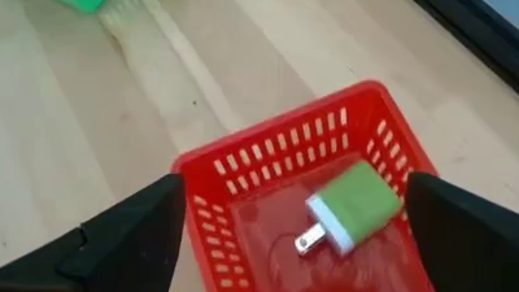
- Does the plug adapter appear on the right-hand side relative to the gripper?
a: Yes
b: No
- a
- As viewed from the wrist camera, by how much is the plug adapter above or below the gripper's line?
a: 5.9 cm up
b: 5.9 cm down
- b
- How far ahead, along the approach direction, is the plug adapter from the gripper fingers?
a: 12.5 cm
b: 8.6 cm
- b
